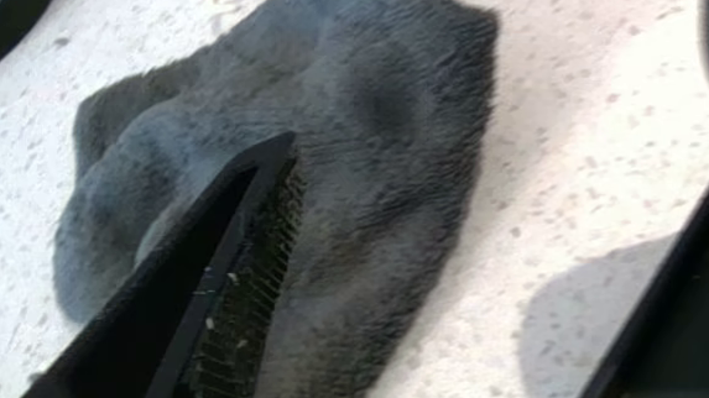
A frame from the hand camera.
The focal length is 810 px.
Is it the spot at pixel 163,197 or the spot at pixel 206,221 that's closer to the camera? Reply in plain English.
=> Between the spot at pixel 206,221 and the spot at pixel 163,197, the nearer to the camera turns out to be the spot at pixel 206,221.
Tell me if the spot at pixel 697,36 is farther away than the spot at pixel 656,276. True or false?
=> true
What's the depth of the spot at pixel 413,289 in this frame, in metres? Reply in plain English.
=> From the viewpoint of this photo, the spot at pixel 413,289 is 0.229 m away.
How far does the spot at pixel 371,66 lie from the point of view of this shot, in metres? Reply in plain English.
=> The spot at pixel 371,66 has a depth from the camera of 0.230 m.
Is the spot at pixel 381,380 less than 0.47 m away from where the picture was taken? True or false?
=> true
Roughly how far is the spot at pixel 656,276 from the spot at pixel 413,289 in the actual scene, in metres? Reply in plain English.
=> Going straight from the spot at pixel 656,276 to the spot at pixel 413,289 covers 0.069 m.
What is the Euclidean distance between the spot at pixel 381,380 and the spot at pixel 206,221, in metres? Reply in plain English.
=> distance from the spot at pixel 381,380 to the spot at pixel 206,221 is roughly 0.134 m
